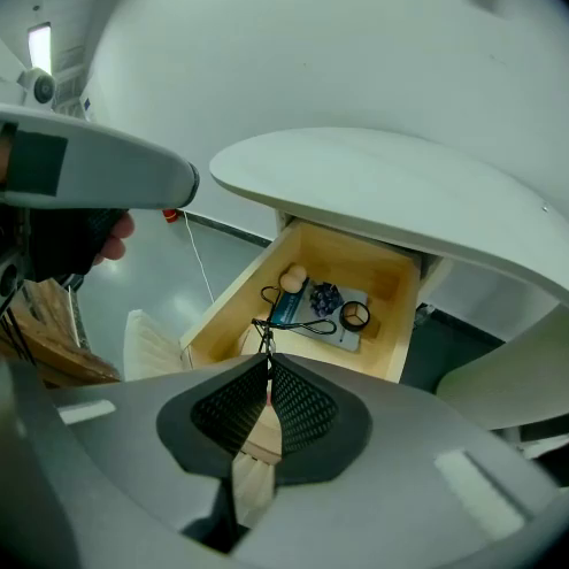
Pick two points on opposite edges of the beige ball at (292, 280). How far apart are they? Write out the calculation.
True size: about 5.5 cm
Endpoints: (283, 290), (304, 269)
Apparent size = sqrt((304 - 283)^2 + (290 - 269)^2) = 30 px
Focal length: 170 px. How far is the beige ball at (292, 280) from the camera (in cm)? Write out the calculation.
Distance = focal length * true size / apparent size = 170 * 5.5 / 30 = 31.2 cm
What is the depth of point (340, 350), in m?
0.247
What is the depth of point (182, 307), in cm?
92.5
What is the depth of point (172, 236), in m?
1.348
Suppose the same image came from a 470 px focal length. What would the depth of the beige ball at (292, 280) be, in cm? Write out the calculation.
Distance = focal length * true size / apparent size = 470 * 5.5 / 30 = 86.2 cm
